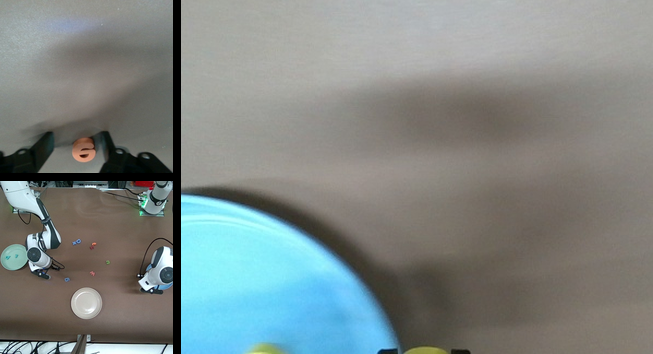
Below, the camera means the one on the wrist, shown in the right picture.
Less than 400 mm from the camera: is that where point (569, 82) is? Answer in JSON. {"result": true}
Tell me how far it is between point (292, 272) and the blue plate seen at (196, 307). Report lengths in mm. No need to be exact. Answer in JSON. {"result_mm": 61}
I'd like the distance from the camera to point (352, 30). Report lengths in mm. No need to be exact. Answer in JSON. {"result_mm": 191}
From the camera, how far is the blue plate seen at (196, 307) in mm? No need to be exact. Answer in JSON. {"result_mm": 231}
